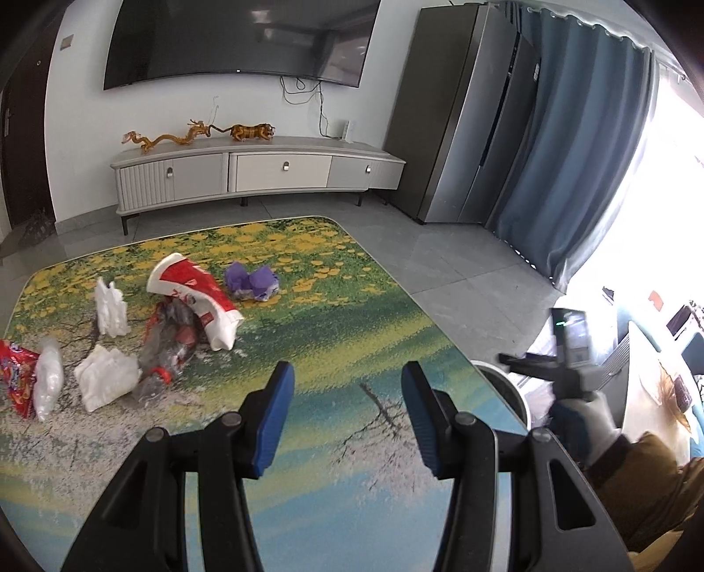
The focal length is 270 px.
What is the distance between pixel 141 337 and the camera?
0.213m

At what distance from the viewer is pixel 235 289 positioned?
0.893 feet

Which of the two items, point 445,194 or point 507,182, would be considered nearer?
point 445,194

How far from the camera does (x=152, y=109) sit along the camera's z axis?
0.882 meters

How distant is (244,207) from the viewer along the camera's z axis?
4.760 ft

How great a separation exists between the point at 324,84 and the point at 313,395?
1808 mm

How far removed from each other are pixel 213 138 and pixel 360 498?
163.6 cm

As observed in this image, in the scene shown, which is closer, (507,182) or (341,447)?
(341,447)

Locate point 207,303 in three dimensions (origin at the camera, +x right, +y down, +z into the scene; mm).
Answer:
(-124, 6, 216)

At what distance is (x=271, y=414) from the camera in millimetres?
82

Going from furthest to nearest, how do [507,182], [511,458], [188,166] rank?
1. [507,182]
2. [188,166]
3. [511,458]

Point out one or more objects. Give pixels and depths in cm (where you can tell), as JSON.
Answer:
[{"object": "purple wrapper", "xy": [251, 281], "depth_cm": 26.7}, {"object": "red packet", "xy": [16, 374]}, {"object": "crushed plastic bottle", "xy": [169, 347], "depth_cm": 19.3}, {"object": "table", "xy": [334, 352], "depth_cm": 25.6}, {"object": "red-and-white bag", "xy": [193, 295], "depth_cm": 21.6}]

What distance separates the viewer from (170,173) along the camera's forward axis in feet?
3.284

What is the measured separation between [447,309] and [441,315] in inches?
2.38

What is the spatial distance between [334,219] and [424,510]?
5.046ft

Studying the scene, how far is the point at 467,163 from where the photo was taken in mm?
1535

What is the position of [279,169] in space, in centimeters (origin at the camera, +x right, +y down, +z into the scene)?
(-37.4, -69.3, 132.1)

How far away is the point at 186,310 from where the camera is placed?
21.5 centimetres
